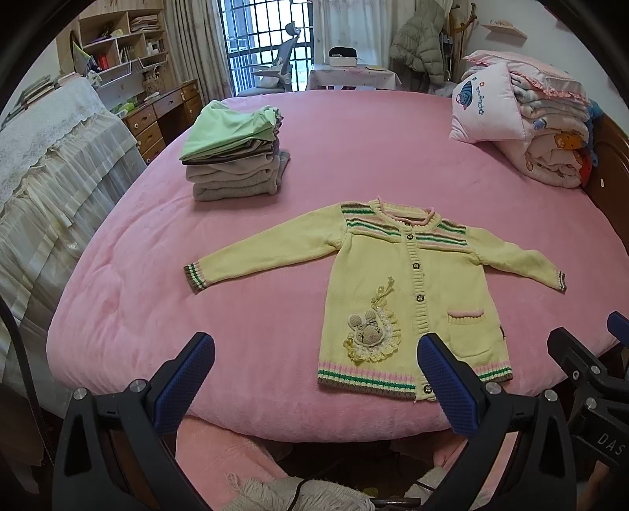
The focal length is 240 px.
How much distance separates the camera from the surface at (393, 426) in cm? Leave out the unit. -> 26.7
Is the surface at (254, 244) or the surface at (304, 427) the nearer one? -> surface at (304, 427)
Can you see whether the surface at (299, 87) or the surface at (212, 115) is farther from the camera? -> surface at (299, 87)
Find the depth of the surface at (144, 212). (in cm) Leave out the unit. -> 55.8
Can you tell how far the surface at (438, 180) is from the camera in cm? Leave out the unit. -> 59.9
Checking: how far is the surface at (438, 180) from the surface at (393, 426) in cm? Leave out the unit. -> 62.4
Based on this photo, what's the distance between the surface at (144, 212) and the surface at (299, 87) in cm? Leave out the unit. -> 227.1
